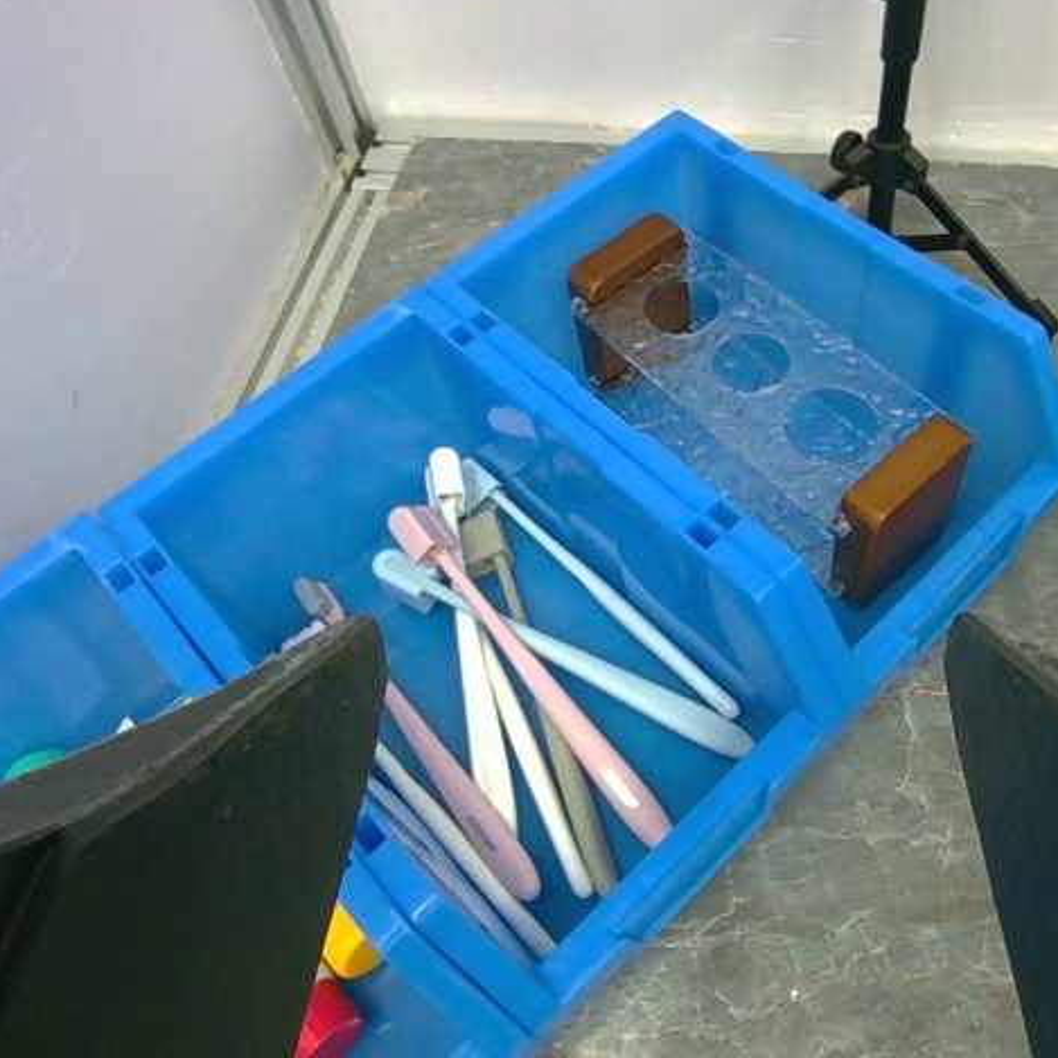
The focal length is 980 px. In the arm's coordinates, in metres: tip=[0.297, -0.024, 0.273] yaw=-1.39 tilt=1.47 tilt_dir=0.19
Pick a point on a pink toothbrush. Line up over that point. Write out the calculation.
Pink toothbrush: pixel (418, 526)
Spot straight below the gripper: (710, 949)
Error right in the picture ≈ -0.119 m
Error up in the picture ≈ 0.159 m
Picture right, in the arm's axes = (cos(yaw), sin(yaw)) = (cos(-1.39), sin(-1.39)) = (0.180, -0.984)
Picture up, in the arm's axes = (-sin(yaw), cos(yaw)) = (0.984, 0.180)
Move = error right · picture right + error up · picture up = -0.119 · (0.180, -0.984) + 0.159 · (0.984, 0.180) = (0.135, 0.146) m
Goal = tip + move = (0.297, -0.024) + (0.135, 0.146) = (0.432, 0.122) m
Distance to move = √(0.135² + 0.146²) = 0.199 m
Already lined up (within 0.02 m)? 0.199 ≥ 0.02, so no
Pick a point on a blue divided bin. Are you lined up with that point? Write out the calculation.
Blue divided bin: pixel (53, 653)
Spot straight below the gripper: (710, 949)
Error right in the picture ≈ -0.246 m
Error up in the picture ≈ 0.094 m
Picture right, in the arm's axes = (cos(yaw), sin(yaw)) = (cos(-1.39), sin(-1.39)) = (0.180, -0.984)
Picture up, in the arm's axes = (-sin(yaw), cos(yaw)) = (0.984, 0.180)
Move = error right · picture right + error up · picture up = -0.246 · (0.180, -0.984) + 0.094 · (0.984, 0.180) = (0.048, 0.259) m
Goal = tip + move = (0.297, -0.024) + (0.048, 0.259) = (0.345, 0.235) m
Distance to move = √(0.048² + 0.259²) = 0.263 m
Lined up (within 0.02 m)? 0.263 ≥ 0.02, so no
